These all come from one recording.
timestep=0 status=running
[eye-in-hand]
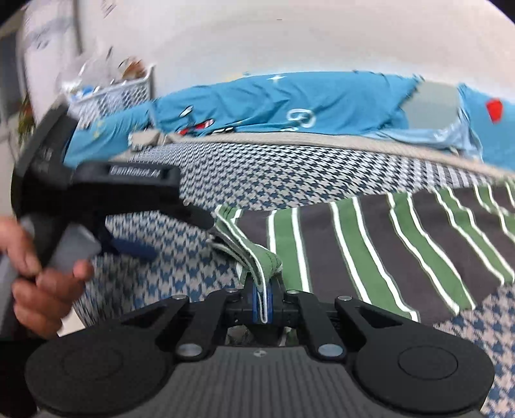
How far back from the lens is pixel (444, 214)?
Approximately 0.228 m.
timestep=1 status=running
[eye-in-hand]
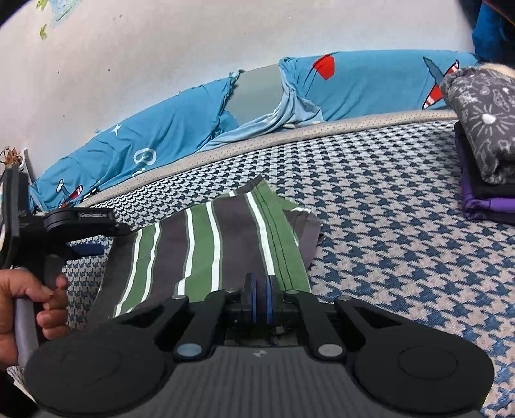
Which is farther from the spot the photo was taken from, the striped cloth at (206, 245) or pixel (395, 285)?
The striped cloth at (206, 245).
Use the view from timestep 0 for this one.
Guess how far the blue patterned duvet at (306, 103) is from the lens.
Approximately 0.512 m.
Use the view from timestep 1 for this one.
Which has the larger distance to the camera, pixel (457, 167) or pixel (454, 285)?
Pixel (457, 167).
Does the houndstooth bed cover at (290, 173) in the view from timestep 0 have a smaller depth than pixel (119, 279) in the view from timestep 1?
No.
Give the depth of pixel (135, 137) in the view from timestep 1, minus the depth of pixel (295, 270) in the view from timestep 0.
0.309 m.
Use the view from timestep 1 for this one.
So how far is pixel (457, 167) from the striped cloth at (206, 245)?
Approximately 0.351 m.
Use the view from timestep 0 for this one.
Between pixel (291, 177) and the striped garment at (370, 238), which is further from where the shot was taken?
Pixel (291, 177).
